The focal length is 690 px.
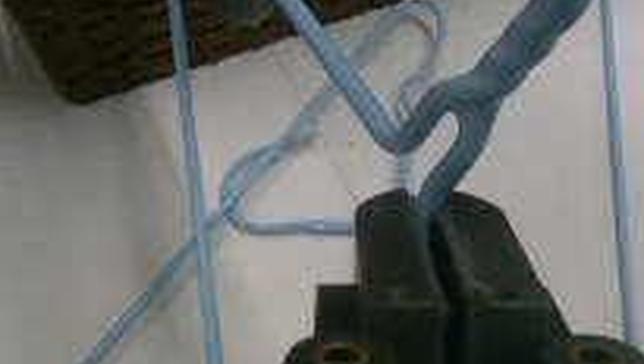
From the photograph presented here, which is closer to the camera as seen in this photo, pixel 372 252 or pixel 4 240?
pixel 372 252

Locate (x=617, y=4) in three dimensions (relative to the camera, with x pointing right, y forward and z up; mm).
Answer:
(178, 406, 107)

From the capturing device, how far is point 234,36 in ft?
1.274

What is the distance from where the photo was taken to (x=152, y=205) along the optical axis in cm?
34.5

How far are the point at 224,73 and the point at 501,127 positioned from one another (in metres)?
0.157

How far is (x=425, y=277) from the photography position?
81mm

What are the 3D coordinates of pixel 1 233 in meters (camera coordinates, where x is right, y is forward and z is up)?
(-0.156, 0.342, -0.026)

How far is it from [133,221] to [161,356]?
0.244ft

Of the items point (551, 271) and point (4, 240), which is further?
point (4, 240)

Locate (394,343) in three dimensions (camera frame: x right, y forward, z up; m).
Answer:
(0.008, 0.076, -0.018)

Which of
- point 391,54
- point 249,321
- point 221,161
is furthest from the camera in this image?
point 391,54

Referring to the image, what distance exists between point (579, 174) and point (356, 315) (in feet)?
0.935

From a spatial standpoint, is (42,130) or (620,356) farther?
(42,130)

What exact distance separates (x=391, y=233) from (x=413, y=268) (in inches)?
0.43

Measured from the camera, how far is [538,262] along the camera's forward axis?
0.311 meters

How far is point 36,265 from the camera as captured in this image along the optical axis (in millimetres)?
329

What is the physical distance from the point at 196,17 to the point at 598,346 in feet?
1.100

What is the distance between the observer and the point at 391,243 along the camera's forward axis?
9.1cm

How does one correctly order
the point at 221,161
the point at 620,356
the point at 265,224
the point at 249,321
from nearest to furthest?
the point at 620,356 → the point at 249,321 → the point at 265,224 → the point at 221,161

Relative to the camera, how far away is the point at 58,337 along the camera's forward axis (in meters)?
0.307

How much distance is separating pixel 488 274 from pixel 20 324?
283 mm

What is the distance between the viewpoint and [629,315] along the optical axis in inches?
11.41

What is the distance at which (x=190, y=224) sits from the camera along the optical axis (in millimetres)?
338
